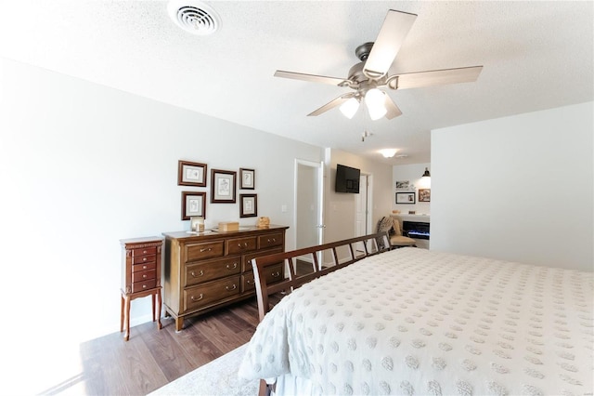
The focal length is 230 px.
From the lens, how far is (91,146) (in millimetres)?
2125

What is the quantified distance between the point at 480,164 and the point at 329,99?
2.24 metres

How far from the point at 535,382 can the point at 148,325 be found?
284 centimetres

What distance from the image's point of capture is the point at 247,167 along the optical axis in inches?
129

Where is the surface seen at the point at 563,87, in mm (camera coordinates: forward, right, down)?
(2055, 2342, -965)

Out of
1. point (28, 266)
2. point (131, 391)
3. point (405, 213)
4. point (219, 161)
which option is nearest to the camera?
point (131, 391)

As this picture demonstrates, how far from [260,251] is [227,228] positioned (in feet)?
1.64

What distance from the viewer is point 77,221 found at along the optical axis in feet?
6.73

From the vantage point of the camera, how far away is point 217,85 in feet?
6.85

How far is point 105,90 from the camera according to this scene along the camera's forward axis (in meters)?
2.18

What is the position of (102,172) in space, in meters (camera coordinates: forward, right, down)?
(2.17, -1.81, -0.24)

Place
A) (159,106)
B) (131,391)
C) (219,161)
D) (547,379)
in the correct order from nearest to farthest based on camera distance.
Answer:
(547,379) < (131,391) < (159,106) < (219,161)

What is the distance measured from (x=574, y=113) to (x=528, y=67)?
1.36 metres

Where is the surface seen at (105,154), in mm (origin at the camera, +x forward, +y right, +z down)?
(2189, -1793, -404)

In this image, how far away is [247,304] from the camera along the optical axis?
285 cm

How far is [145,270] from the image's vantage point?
2.18 metres

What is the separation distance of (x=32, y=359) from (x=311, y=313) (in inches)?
92.4

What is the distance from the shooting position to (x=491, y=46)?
1.49 m

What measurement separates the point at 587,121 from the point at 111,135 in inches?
185

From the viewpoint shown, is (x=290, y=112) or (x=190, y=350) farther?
(x=290, y=112)

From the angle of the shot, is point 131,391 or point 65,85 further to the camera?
point 65,85

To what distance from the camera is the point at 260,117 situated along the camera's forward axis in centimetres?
287

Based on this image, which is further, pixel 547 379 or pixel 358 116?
pixel 358 116
